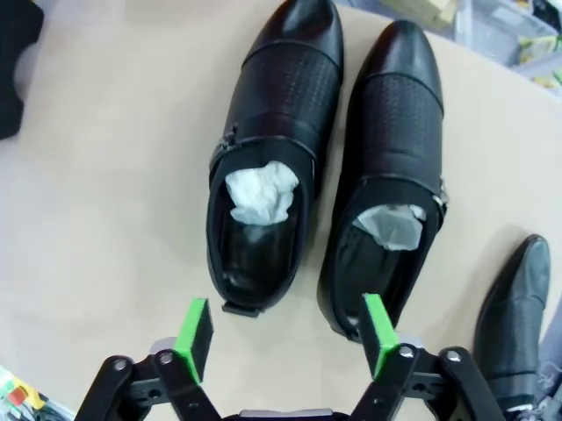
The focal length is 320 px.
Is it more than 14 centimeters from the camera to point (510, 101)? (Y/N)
Y
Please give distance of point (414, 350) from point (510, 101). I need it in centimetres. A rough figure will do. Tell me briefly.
The vector from point (414, 350) to point (510, 101) has a length of 31 centimeters.
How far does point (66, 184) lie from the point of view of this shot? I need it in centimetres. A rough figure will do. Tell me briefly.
From where the picture was taken, point (66, 184) is about 30 centimeters away.
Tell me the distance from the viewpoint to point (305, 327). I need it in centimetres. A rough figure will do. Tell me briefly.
Point (305, 327) lies at roughly 31 centimeters from the camera.
